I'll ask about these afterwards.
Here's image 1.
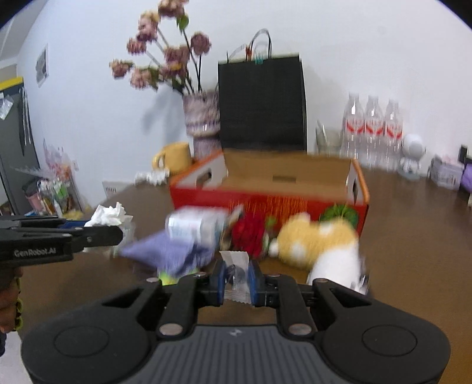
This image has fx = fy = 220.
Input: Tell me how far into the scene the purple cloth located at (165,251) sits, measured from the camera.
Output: roughly 26 cm
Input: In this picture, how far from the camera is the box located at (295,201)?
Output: roughly 30 cm
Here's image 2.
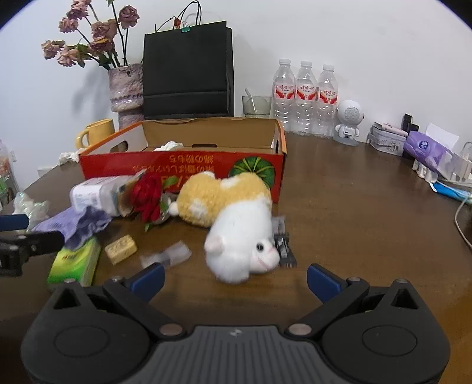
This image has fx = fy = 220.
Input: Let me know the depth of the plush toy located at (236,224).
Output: roughly 19 cm
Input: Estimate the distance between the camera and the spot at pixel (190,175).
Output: roughly 29 cm
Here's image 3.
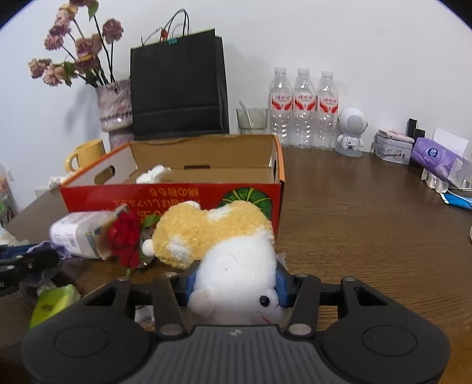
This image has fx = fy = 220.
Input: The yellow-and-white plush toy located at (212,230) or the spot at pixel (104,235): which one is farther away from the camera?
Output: the spot at pixel (104,235)
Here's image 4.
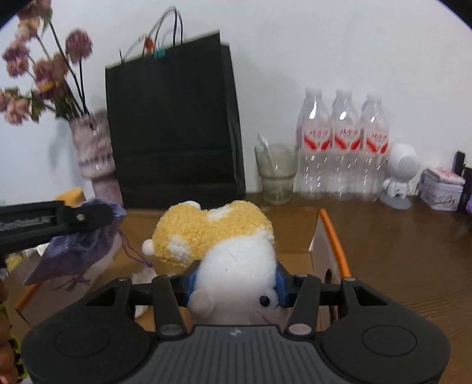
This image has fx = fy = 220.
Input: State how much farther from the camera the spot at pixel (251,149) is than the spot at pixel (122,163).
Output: roughly 6 cm
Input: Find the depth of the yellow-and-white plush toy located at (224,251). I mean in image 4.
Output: roughly 12 cm
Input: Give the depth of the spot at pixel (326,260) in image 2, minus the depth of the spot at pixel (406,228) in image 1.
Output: -10 cm
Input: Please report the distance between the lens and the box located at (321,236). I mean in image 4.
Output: roughly 25 cm
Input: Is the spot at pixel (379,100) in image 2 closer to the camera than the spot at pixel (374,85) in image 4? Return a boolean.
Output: false
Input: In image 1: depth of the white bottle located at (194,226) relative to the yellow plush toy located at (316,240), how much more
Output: roughly 6 cm
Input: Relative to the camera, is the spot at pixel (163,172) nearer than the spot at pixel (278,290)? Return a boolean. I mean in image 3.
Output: false
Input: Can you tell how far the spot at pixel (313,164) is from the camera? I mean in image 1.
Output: roughly 49 cm
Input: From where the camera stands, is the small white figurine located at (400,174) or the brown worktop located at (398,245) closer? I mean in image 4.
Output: the brown worktop
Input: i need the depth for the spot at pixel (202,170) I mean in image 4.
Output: roughly 38 cm
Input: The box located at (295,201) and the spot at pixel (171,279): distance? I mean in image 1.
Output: roughly 20 cm
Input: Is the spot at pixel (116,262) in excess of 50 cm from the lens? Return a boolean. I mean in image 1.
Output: false
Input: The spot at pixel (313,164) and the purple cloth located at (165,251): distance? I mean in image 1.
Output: roughly 39 cm
